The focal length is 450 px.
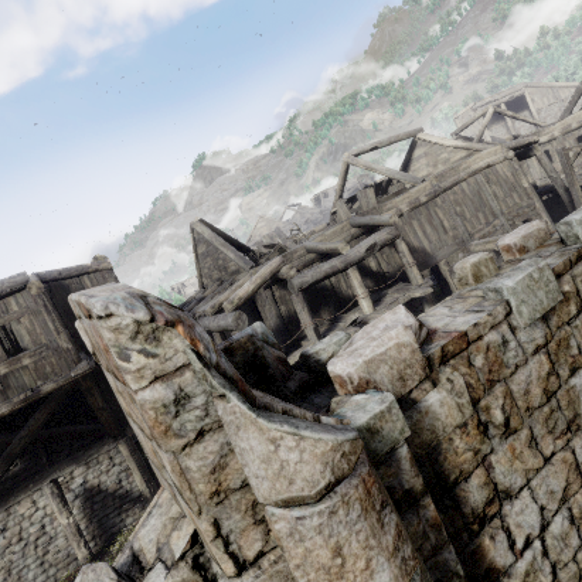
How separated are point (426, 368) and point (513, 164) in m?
22.1

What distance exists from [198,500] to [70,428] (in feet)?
44.4

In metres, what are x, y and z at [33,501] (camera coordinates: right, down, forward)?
(-7.95, 6.48, 13.61)

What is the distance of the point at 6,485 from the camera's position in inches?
525

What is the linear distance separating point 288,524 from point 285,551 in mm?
174

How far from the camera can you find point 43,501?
45.0ft

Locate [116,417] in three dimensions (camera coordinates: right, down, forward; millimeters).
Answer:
(-5891, 4229, 14992)

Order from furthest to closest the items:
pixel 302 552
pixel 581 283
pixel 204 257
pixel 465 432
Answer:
pixel 204 257, pixel 581 283, pixel 465 432, pixel 302 552

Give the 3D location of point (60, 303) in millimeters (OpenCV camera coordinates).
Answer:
(-7686, 422, 14578)

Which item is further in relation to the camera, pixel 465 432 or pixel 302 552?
pixel 465 432

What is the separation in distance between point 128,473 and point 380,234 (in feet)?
38.7

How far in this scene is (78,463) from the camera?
14161 mm

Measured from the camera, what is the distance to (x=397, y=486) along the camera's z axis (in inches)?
110

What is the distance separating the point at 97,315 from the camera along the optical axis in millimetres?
2034

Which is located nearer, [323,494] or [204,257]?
[323,494]

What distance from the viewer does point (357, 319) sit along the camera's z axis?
48.8ft

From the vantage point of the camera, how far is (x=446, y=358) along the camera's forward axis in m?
3.51

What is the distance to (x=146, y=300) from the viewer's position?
89.2 inches

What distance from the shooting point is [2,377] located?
11726 millimetres

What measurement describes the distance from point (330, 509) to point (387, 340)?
52.0 inches

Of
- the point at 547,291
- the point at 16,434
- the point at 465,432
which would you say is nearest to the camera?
the point at 465,432

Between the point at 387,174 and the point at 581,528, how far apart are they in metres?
19.8
